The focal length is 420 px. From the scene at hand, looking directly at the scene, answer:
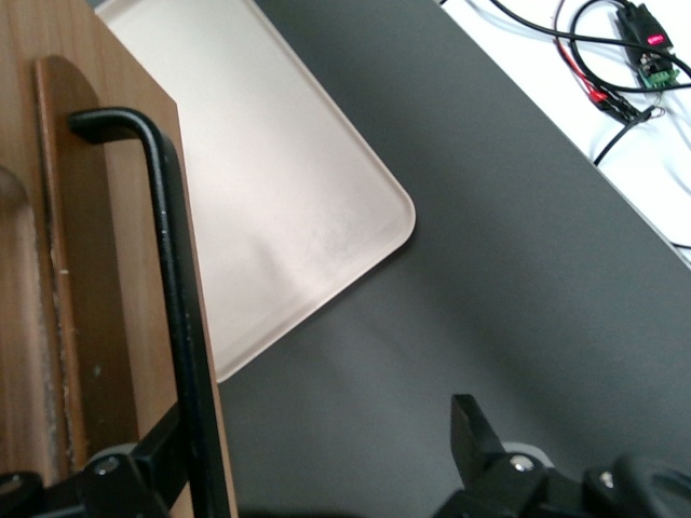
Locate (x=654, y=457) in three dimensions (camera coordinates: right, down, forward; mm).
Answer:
(272, 177, 369)

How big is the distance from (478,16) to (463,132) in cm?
13.4

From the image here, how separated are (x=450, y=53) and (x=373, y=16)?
0.290ft

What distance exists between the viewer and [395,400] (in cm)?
38.2

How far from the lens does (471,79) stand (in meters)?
0.41

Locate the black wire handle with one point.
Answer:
[173,270]

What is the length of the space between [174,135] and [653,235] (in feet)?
1.38

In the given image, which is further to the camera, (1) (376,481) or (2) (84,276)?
(1) (376,481)

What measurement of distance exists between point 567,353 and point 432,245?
159 millimetres

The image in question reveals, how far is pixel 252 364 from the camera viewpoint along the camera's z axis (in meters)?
0.39

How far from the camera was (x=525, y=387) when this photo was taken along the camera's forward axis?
379 millimetres

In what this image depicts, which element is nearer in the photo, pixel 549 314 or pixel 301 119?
pixel 549 314

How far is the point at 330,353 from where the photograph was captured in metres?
0.39

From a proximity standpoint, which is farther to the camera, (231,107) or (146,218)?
(231,107)

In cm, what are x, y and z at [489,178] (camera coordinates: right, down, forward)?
(13.5, -7.8, 40.1)

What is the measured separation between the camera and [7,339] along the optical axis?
11.9cm

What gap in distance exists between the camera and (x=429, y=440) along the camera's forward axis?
0.38 metres

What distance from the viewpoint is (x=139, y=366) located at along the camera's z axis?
0.16m
